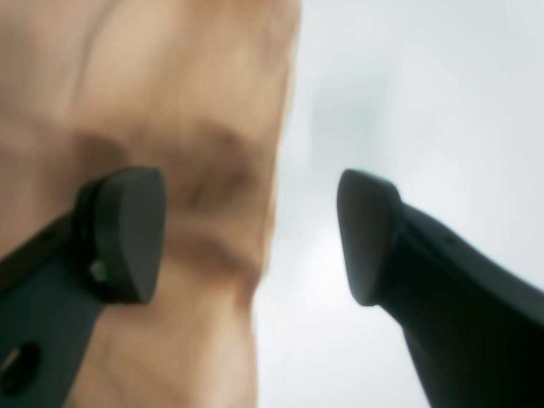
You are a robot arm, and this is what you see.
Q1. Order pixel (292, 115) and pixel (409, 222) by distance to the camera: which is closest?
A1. pixel (409, 222)

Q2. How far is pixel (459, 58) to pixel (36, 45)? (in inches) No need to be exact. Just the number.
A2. 9

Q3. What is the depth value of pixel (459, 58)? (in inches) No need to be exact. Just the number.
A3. 8

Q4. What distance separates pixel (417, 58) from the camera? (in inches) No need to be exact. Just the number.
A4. 8

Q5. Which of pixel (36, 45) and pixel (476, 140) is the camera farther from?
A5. pixel (476, 140)

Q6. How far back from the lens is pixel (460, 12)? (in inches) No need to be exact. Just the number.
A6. 8

